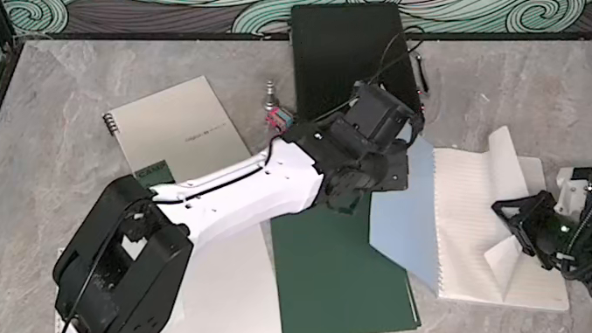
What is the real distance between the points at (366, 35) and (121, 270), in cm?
77.1
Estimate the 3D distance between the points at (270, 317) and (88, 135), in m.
0.443
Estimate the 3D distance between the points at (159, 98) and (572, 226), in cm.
69.0
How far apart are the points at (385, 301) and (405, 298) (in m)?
0.029
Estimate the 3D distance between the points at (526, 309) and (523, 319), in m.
0.014
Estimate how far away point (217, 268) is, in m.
0.929
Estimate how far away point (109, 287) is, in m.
0.517
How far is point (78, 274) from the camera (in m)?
0.527
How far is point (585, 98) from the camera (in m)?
1.151
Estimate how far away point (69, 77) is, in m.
1.181
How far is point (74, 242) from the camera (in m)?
0.537
